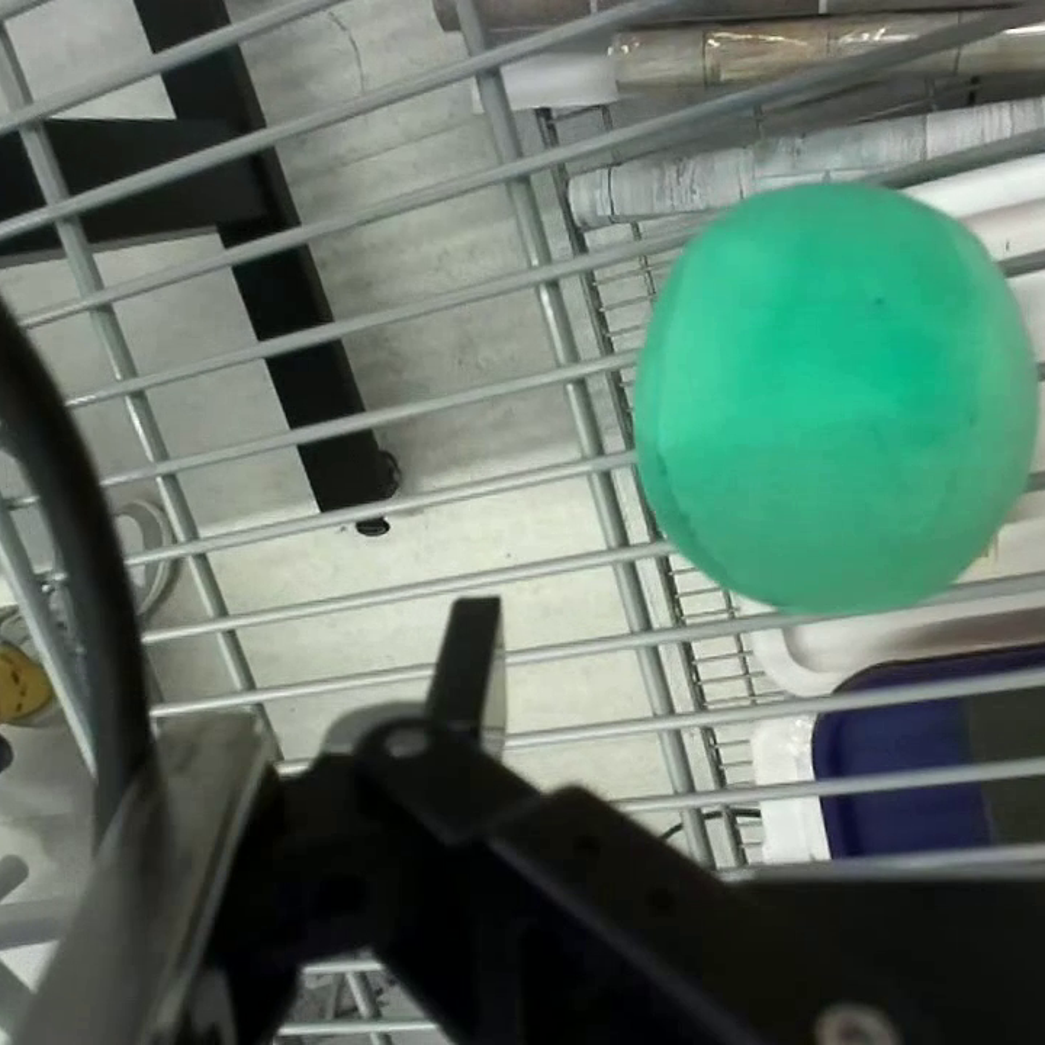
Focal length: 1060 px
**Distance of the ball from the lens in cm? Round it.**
15

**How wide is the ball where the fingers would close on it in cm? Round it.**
6

